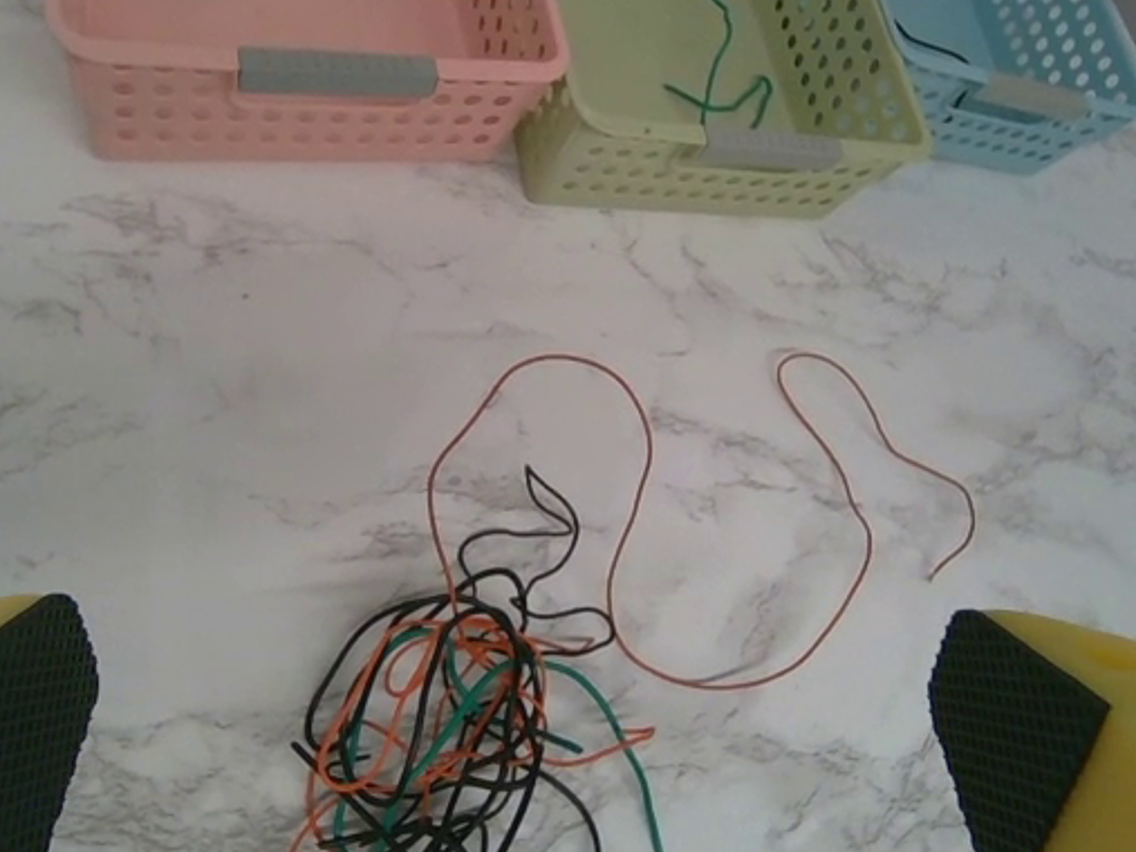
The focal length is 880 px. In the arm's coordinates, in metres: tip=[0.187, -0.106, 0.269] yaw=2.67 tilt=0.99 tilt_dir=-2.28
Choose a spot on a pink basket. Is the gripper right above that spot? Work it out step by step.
Pink basket: at (263, 1)
Spot straight below the gripper: (272, 746)
Gap right in the picture: about -0.052 m
Gap up in the picture: about 0.350 m
Picture right, in the arm's axes = (cos(yaw), sin(yaw)) = (cos(2.67), sin(2.67)) = (-0.891, 0.454)
Picture up, in the arm's axes = (-sin(yaw), cos(yaw)) = (-0.454, -0.891)
Move = gap right * picture right + gap up * picture up = -0.052 * (-0.891, 0.454) + 0.350 * (-0.454, -0.891) = (-0.113, -0.335) m
New position = tip + move = (0.187, -0.106) + (-0.113, -0.335) = (0.074, -0.441) m
Distance to move = sqrt((-0.113)^2 + (-0.335)^2) = 0.354 m
Lined up (within 0.02 m)? 0.354 >= 0.02, so no
